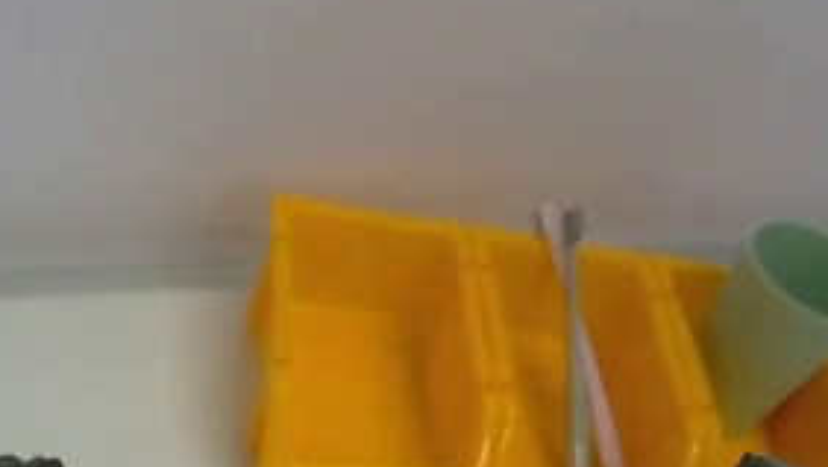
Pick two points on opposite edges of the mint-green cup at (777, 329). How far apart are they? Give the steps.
Actual size ~ 7.6 cm
Edge pixels: (725, 277), (816, 369)
Size in pixels = sqrt((816 - 725)**2 + (369 - 277)**2) = 129 px
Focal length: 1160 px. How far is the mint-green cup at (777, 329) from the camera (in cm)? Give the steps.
Distance from the camera = focal length * actual size / size in pixels = 1160 * 7.6 / 129 = 68.3 cm
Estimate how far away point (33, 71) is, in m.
0.58
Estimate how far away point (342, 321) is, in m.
0.71
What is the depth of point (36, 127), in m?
0.61
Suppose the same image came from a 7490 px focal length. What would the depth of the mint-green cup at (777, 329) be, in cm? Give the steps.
Distance from the camera = focal length * actual size / size in pixels = 7490 * 7.6 / 129 = 441.3 cm
